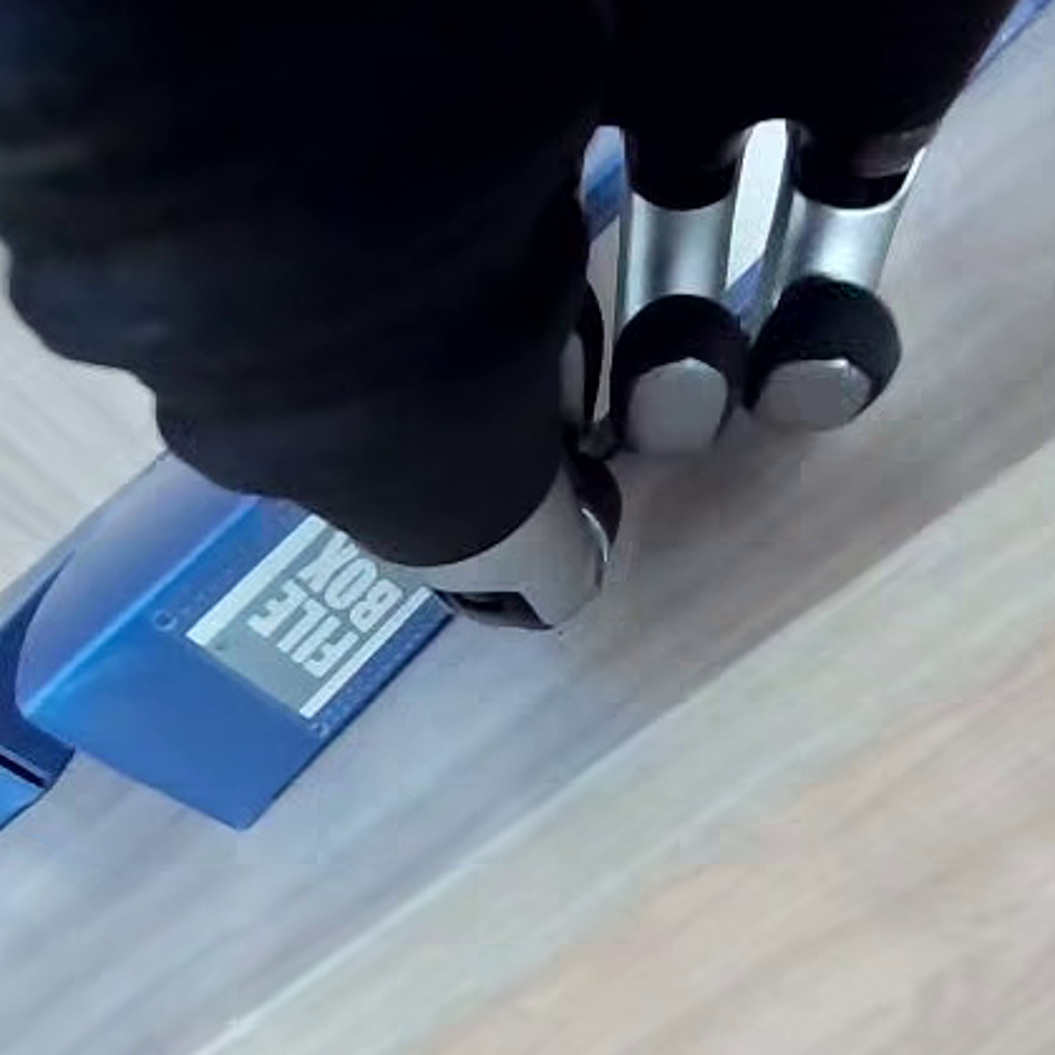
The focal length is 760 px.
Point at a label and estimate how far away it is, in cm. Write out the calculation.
Pixel: (310, 615)
Edge pixels: (257, 564), (362, 666)
Size in the image = √((362 - 257)² + (666 - 564)²) = 146 px
Actual size ≈ 3.1 cm
Depth = focal length × actual size / size in the image = 760 × 3.1 / 146 = 16.1 cm
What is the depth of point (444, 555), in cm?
8.5
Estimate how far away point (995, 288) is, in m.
0.120
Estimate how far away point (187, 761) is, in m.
0.155
